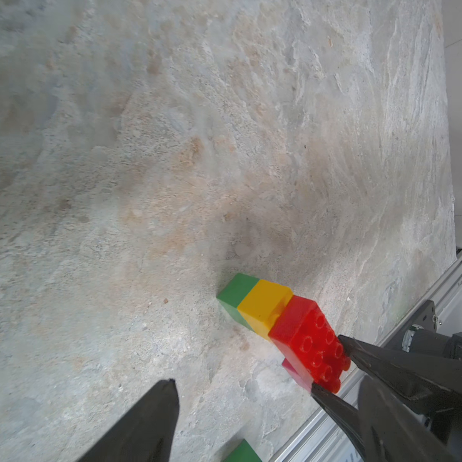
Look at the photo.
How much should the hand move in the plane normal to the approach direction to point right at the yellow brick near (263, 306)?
It's 0.2 inches to the left and 1.6 inches down in the gripper's frame.
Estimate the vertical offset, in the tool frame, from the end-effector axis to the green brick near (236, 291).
In the gripper's own frame, the vertical correction needed to align with the green brick near (236, 291) is 2.0 inches down.
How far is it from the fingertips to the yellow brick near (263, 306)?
3.9 inches.
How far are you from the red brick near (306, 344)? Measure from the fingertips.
Close to 3.1 inches.
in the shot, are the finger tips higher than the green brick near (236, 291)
No.
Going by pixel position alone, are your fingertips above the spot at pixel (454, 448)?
Yes.
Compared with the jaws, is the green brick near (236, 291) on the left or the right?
Going by the photo, left.
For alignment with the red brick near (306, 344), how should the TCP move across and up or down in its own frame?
The in-plane displacement from the gripper axis to the red brick near (306, 344) amounts to 1.0 inches to the right and 1.7 inches down.
